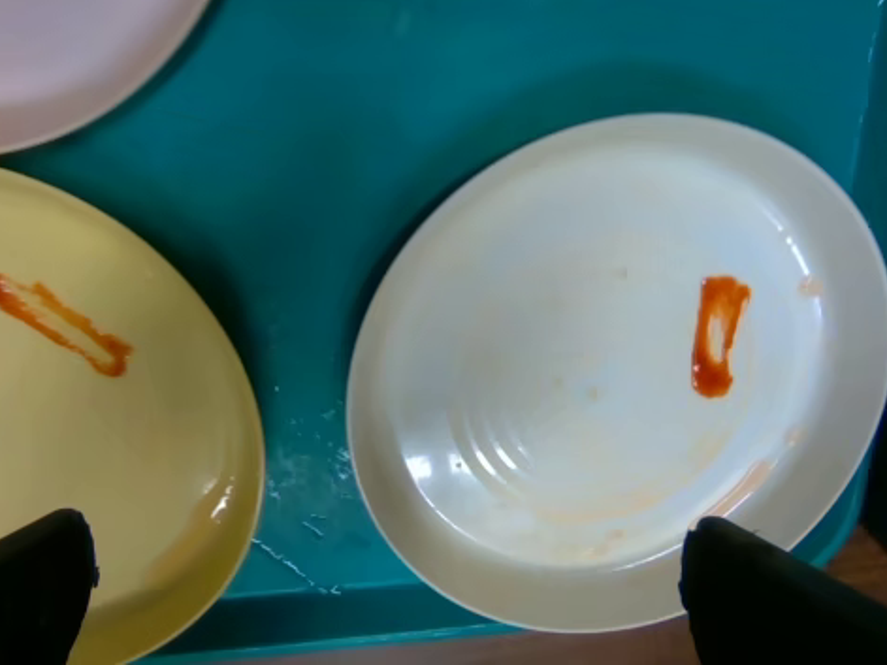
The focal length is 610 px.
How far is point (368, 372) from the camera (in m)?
0.200
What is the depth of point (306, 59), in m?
0.185
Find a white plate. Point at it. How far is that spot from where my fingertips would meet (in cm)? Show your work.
Where the fingertips would meet: pixel (382, 544), depth ≈ 9.5 cm
White plate: pixel (547, 454), depth ≈ 22.7 cm
Ahead = object depth − fingertip depth = 22.7 − 9.5 = 13.2 cm
Right of the fingertips ≈ 6.0 cm
Down from the fingertips ≈ 1.4 cm
Total distance = √(ahead² + right² + down²) = √(13.2² + 6.0² + 1.4²) = 14.6 cm
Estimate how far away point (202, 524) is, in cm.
22.3
